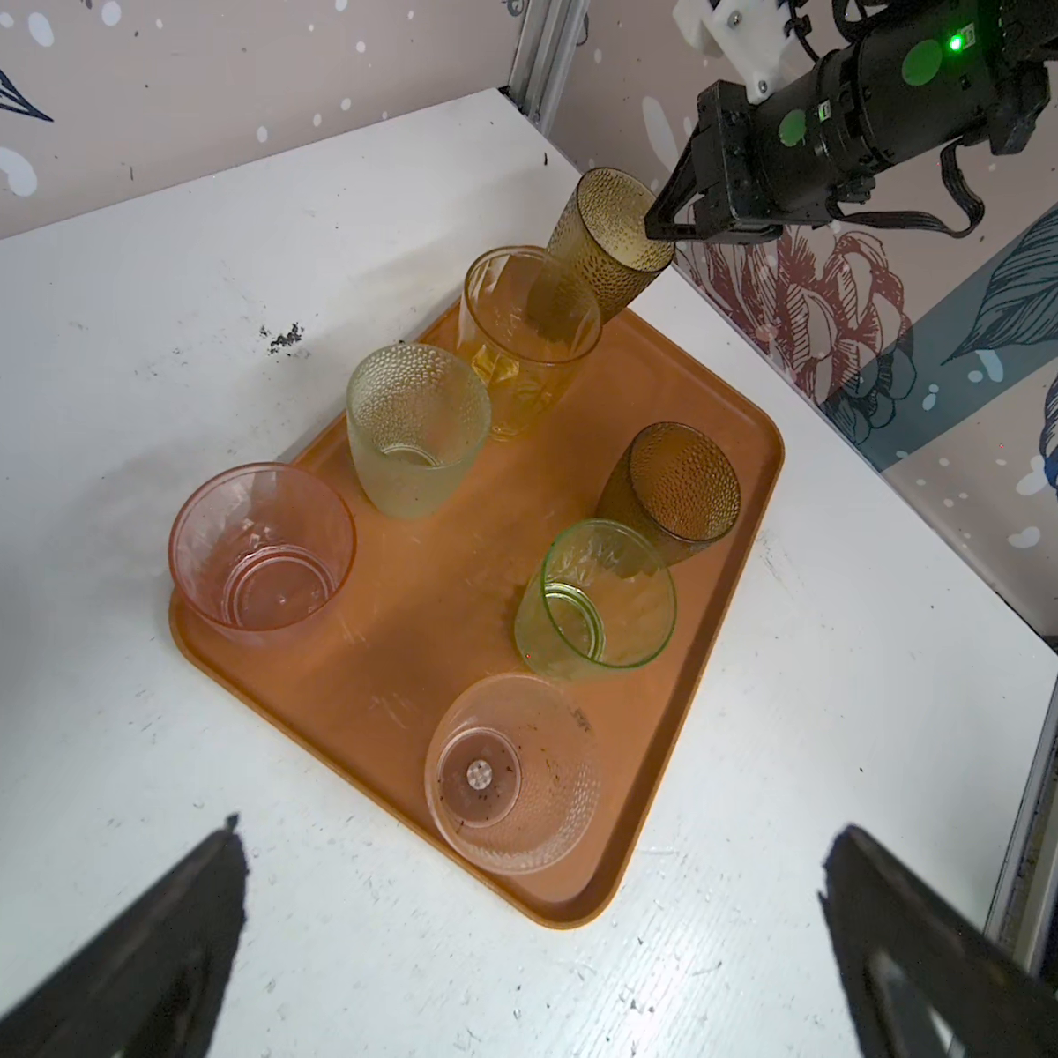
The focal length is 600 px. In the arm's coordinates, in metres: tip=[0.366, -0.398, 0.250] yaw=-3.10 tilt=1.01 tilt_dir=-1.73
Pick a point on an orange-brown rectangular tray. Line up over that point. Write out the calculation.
Orange-brown rectangular tray: at (358, 689)
Going straight down, the gripper lands at: (385, 870)
Offset right in the image ≈ -0.023 m
Offset up in the image ≈ 0.079 m
Image right, in the arm's axes = (cos(yaw), sin(yaw)) = (cos(-3.10), sin(-3.10)) = (-0.999, -0.042)
Image up, in the arm's axes = (-sin(yaw), cos(yaw)) = (0.042, -0.999)
Move = offset right × image right + offset up × image up = -0.023 × (-0.999, -0.042) + 0.079 × (0.042, -0.999) = (0.026, -0.078) m
New position = tip + move = (0.366, -0.398) + (0.026, -0.078) = (0.392, -0.476) m
Distance to move = √(0.026² + (-0.078)²) = 0.082 m
Lined up before moving (within 0.02 m)? 0.082 ≥ 0.02, so no
